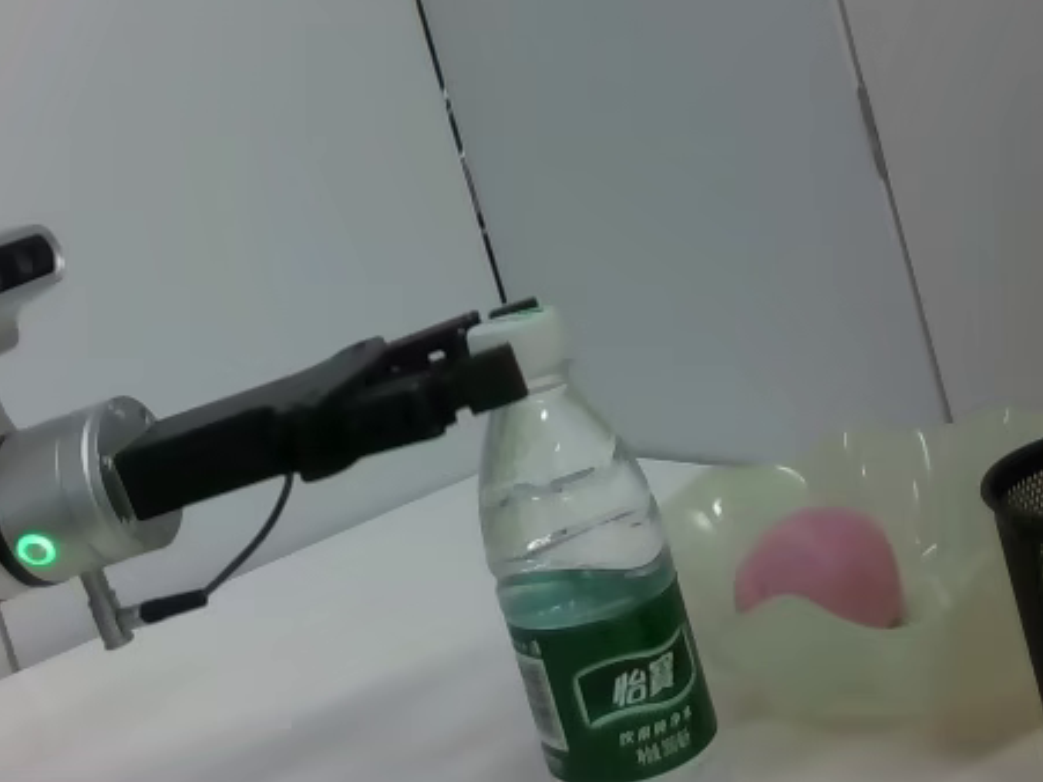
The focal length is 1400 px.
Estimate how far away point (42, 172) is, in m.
0.91
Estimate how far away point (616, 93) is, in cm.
85.6
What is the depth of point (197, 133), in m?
0.96
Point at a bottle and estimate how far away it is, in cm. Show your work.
Position in the image: (590, 581)
Edges: (499, 586), (664, 540)
Apparent span = √((664 − 499)² + (586 − 540)²) = 171 px
Real span ≈ 5.6 cm
Distance = focal length × real span / apparent span = 1400 × 5.6 / 171 = 45.8 cm
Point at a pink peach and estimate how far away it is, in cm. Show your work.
Position in the image: (822, 567)
Edges: (750, 554), (897, 572)
Apparent span = √((897 − 750)² + (572 − 554)²) = 148 px
Real span ≈ 5.7 cm
Distance = focal length × real span / apparent span = 1400 × 5.7 / 148 = 53.9 cm
